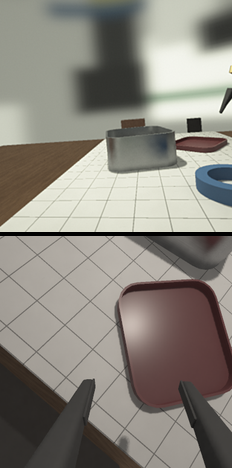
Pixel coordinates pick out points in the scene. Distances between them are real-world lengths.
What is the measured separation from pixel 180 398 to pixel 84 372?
0.129 meters

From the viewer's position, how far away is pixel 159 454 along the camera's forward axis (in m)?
0.207

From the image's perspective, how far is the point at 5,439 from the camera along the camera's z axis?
368 millimetres

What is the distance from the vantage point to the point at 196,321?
0.248 meters

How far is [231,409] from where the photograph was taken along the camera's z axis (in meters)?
0.231

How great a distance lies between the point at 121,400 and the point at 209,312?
0.185 metres

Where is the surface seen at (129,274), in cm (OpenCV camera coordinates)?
(1.9, -11.4, 25.2)

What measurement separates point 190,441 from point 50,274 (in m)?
0.285

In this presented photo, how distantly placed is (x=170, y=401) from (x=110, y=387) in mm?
79

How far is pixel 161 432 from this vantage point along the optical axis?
0.213 metres

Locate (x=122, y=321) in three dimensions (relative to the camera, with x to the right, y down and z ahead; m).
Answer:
(0.008, -0.039, 0.219)

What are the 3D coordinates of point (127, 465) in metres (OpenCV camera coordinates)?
(0.055, 0.547, 0.824)

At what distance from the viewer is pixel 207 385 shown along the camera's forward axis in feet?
0.755

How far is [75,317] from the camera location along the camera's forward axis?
22.8cm

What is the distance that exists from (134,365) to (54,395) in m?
0.727

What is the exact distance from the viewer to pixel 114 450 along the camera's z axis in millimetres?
831

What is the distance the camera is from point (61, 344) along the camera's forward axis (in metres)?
0.219
